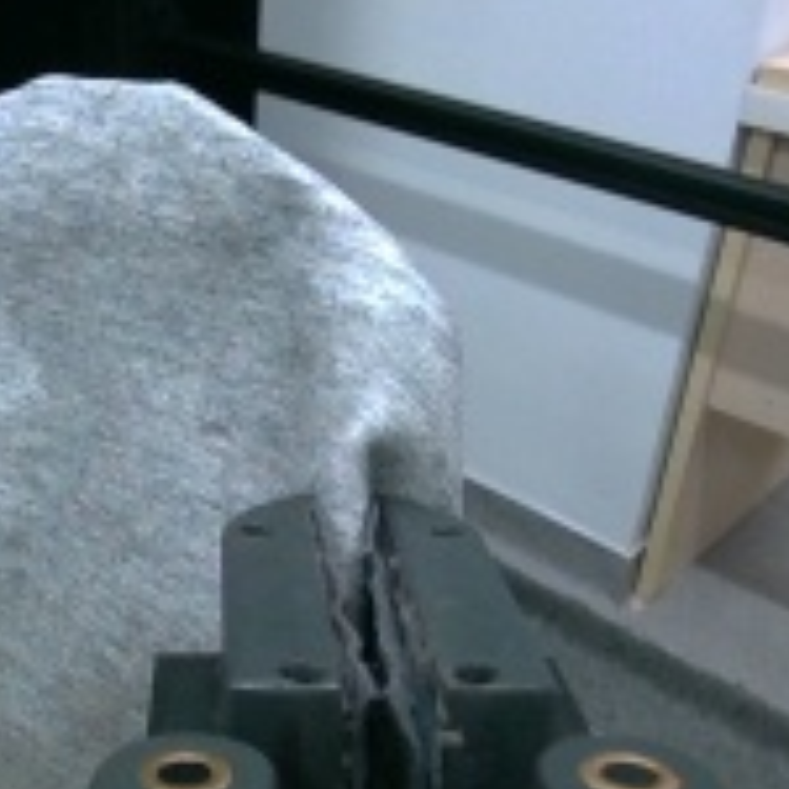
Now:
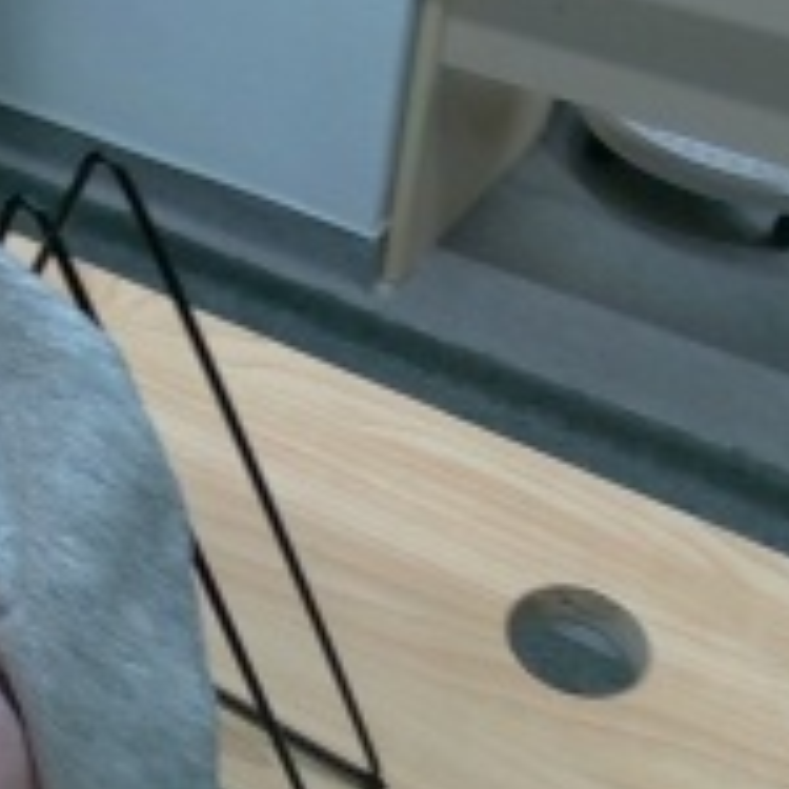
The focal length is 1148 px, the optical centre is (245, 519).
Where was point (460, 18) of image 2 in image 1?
[730, 370]
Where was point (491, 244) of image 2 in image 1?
[753, 566]
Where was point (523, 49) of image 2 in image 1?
out of view
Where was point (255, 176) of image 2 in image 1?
[518, 484]
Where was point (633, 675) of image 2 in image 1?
out of view
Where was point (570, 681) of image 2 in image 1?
out of view
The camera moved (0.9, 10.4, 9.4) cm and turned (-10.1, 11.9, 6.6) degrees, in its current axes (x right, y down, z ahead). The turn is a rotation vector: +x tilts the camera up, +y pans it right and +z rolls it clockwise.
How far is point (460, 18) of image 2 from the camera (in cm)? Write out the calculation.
In image 1: (730, 370)
Lens distortion: small
Corrected for the turn = (730, 370) rotated by (10.1, -11.9, -6.6) degrees = (451, 132)
Disparity in y = 132 - 18 = 114 px
Pixels from centre = 132 - 519 = -387 px
Depth = (focal length * move down - pixels from centre * move ahead) / disparity = (1148 * 10.4 - (-387) * 9.4) / 114 = (11939.2 - (-3637.8)) / 114 = 15577 / 114 = 136.6 cm
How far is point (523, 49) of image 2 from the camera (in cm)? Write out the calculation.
In image 1: out of view, so can't triangulate
Estimated depth ~ 132.5 cm
